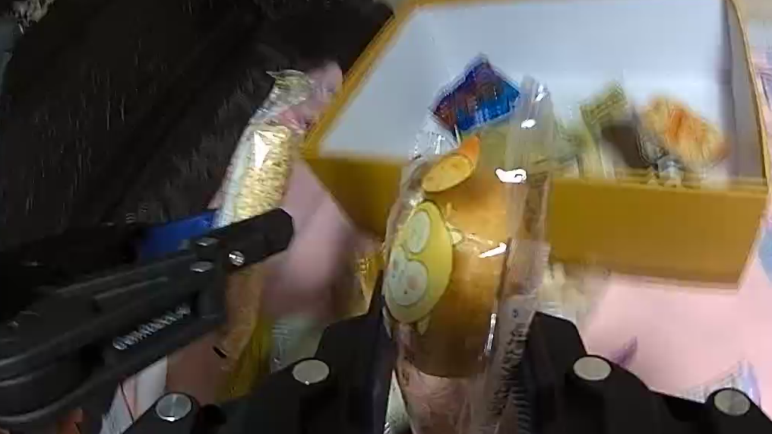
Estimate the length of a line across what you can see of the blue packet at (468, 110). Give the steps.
Actual size ≈ 8.0 cm
Edge pixels: (448, 131), (505, 75)
Size in the image = sqrt((505 - 448)^2 + (131 - 75)^2) = 80 px
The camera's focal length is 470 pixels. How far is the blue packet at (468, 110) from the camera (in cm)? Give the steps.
Distance from the camera = focal length * actual size / size in the image = 470 * 8.0 / 80 = 47.0 cm
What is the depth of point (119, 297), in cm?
9.4
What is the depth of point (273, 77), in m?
0.583
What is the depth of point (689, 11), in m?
0.359
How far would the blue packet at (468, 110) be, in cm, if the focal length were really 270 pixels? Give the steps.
Distance from the camera = focal length * actual size / size in the image = 270 * 8.0 / 80 = 27.0 cm
